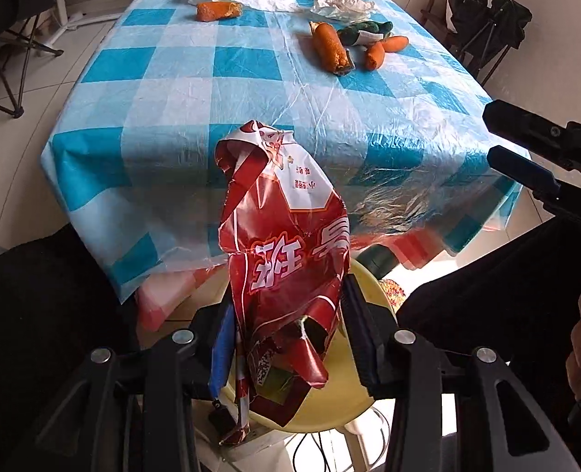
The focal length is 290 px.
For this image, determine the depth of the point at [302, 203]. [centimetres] 11.2 centimetres.
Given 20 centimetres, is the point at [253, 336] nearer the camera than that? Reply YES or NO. YES
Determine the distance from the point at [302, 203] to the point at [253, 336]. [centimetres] It comes to 5.5 centimetres.
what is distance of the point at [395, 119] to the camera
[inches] Depth: 8.1 inches.
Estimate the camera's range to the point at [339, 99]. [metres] The depth is 0.202 metres.
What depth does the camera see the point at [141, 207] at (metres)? The camera is 0.195 metres from the point at [141, 207].
